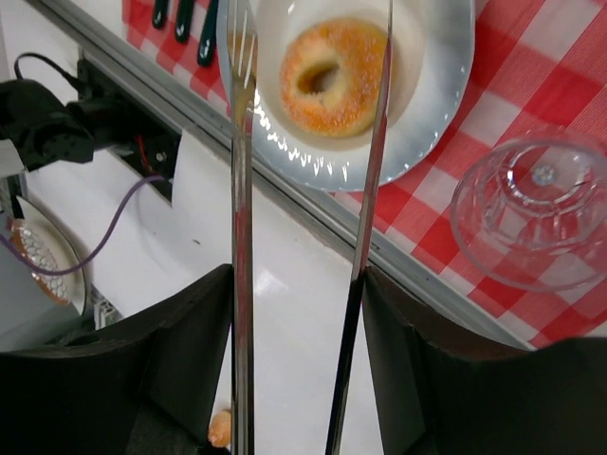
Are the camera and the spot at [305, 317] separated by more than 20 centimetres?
Yes.
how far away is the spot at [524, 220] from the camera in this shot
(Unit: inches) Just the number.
10.6
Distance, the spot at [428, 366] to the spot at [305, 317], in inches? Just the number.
15.6
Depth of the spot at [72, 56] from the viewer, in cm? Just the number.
50.6
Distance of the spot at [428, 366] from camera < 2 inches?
No.
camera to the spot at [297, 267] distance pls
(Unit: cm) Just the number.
42.2
